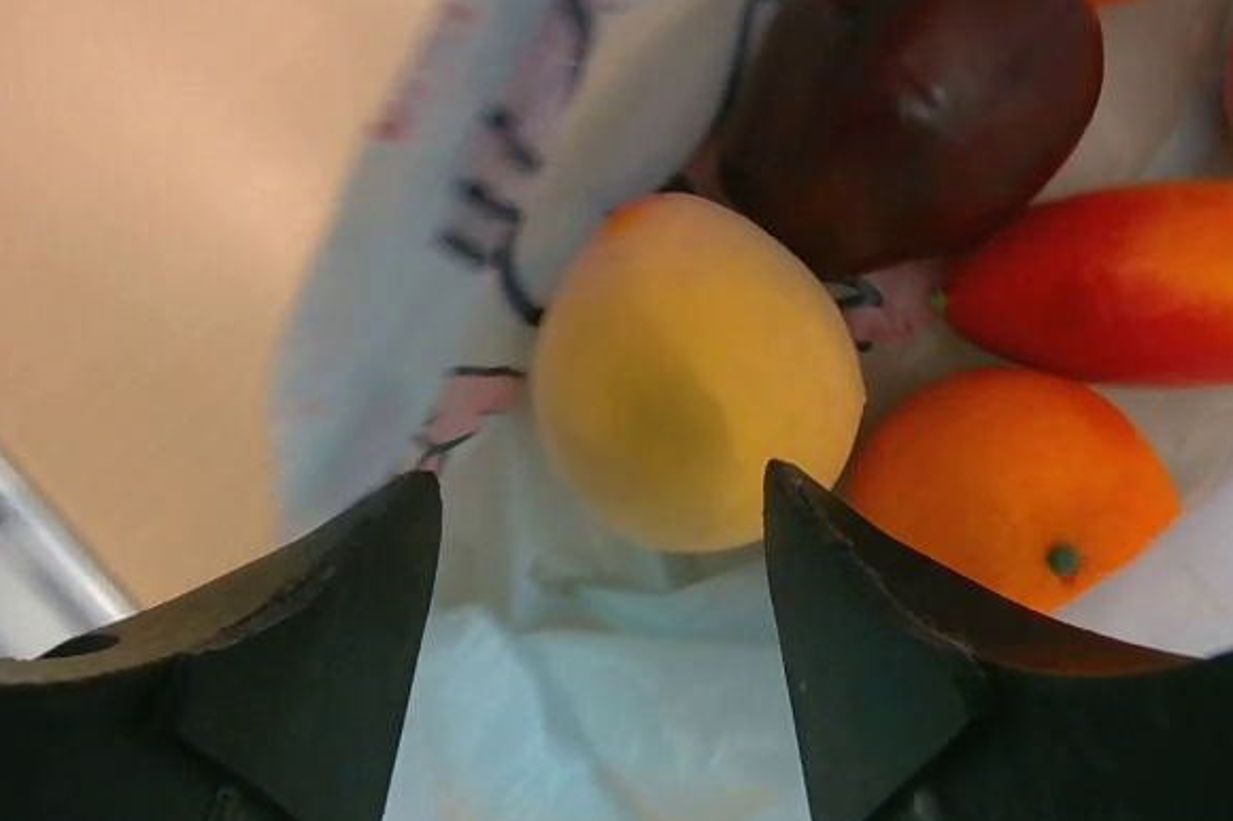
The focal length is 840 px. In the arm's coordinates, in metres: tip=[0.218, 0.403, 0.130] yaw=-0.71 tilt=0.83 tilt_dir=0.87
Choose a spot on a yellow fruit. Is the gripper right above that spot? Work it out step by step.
Yellow fruit: pixel (689, 375)
Going straight down, the gripper lands at: (608, 460)
Offset right in the image ~ 0.017 m
Offset up in the image ~ 0.019 m
Image right, in the arm's axes = (cos(yaw), sin(yaw)) = (cos(-0.71), sin(-0.71)) = (0.758, -0.652)
Image up, in the arm's axes = (-sin(yaw), cos(yaw)) = (0.652, 0.758)
Move = offset right * image right + offset up * image up = 0.017 * (0.758, -0.652) + 0.019 * (0.652, 0.758) = (0.025, 0.003) m
New position = tip + move = (0.218, 0.403) + (0.025, 0.003) = (0.243, 0.406) m
Length of the move = sqrt(0.025**2 + 0.003**2) = 0.025 m
Lined up (within 0.02 m)? 0.025 >= 0.02, so no
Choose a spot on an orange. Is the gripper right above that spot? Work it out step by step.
Orange: pixel (1019, 479)
Going straight down, the gripper lands at: (608, 460)
Offset right in the image ~ 0.089 m
Offset up in the image ~ -0.005 m
Image right, in the arm's axes = (cos(yaw), sin(yaw)) = (cos(-0.71), sin(-0.71)) = (0.758, -0.652)
Image up, in the arm's axes = (-sin(yaw), cos(yaw)) = (0.652, 0.758)
Move = offset right * image right + offset up * image up = 0.089 * (0.758, -0.652) + (-0.005) * (0.652, 0.758) = (0.064, -0.062) m
New position = tip + move = (0.218, 0.403) + (0.064, -0.062) = (0.282, 0.341) m
Length of the move = sqrt(0.064**2 + (-0.062)**2) = 0.089 m
Lined up (within 0.02 m)? 0.089 >= 0.02, so no
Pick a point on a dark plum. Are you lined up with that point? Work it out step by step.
Dark plum: pixel (923, 75)
Going straight down, the gripper lands at: (608, 460)
Offset right in the image ~ 0.065 m
Offset up in the image ~ 0.078 m
Image right, in the arm's axes = (cos(yaw), sin(yaw)) = (cos(-0.71), sin(-0.71)) = (0.758, -0.652)
Image up, in the arm's axes = (-sin(yaw), cos(yaw)) = (0.652, 0.758)
Move = offset right * image right + offset up * image up = 0.065 * (0.758, -0.652) + 0.078 * (0.652, 0.758) = (0.100, 0.017) m
New position = tip + move = (0.218, 0.403) + (0.100, 0.017) = (0.318, 0.420) m
Length of the move = sqrt(0.100**2 + 0.017**2) = 0.101 m
Lined up (within 0.02 m)? 0.101 >= 0.02, so no
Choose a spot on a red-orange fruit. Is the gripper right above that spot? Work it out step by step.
Red-orange fruit: pixel (1136, 277)
Going straight down, the gripper lands at: (608, 460)
Offset right in the image ~ 0.111 m
Offset up in the image ~ 0.038 m
Image right, in the arm's axes = (cos(yaw), sin(yaw)) = (cos(-0.71), sin(-0.71)) = (0.758, -0.652)
Image up, in the arm's axes = (-sin(yaw), cos(yaw)) = (0.652, 0.758)
Move = offset right * image right + offset up * image up = 0.111 * (0.758, -0.652) + 0.038 * (0.652, 0.758) = (0.109, -0.044) m
New position = tip + move = (0.218, 0.403) + (0.109, -0.044) = (0.327, 0.359) m
Length of the move = sqrt(0.109**2 + (-0.044)**2) = 0.118 m
Lined up (within 0.02 m)? 0.118 >= 0.02, so no
